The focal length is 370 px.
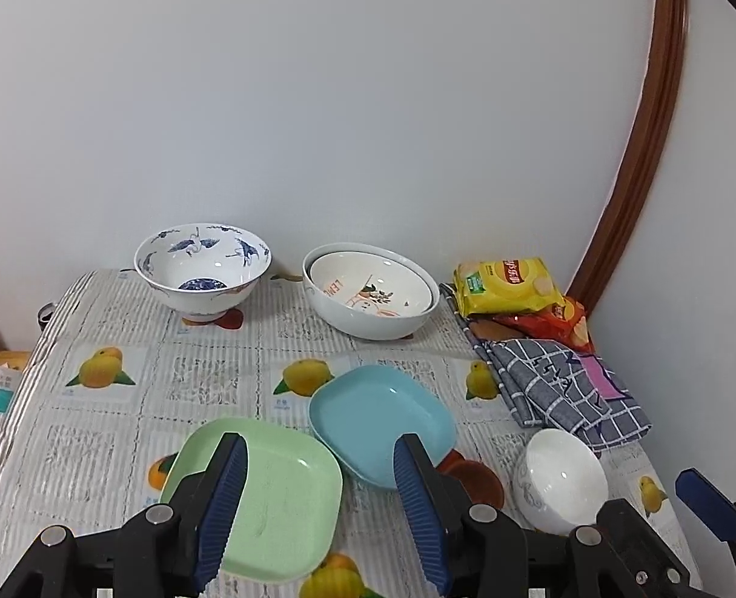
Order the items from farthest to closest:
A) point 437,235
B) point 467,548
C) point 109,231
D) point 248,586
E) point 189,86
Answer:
point 437,235 > point 109,231 > point 189,86 > point 248,586 > point 467,548

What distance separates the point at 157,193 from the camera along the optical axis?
1.549 ft

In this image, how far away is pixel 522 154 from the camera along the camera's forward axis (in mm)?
584

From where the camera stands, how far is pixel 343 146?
20.28 inches

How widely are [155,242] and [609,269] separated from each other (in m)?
0.868

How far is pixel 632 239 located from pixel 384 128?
1.892 ft

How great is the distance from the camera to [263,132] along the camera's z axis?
473 mm

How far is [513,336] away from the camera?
61.2 centimetres

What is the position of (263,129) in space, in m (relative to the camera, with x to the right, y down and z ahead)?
(-0.138, -0.242, 0.471)

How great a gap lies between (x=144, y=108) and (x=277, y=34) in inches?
8.06

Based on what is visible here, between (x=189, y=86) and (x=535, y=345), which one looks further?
(x=535, y=345)

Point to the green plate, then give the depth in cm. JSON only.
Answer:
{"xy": [278, 509], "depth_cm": 27.5}

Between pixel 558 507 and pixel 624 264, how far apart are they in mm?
573

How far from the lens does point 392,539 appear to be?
0.284 m

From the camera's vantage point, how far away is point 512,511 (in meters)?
0.336

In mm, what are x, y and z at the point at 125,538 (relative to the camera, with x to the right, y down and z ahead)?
(-49, 48, 52)

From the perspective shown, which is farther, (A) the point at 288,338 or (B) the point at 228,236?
(B) the point at 228,236

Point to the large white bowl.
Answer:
(368, 300)

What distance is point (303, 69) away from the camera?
0.435 m

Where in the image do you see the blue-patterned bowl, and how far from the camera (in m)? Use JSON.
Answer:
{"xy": [203, 275], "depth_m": 0.509}
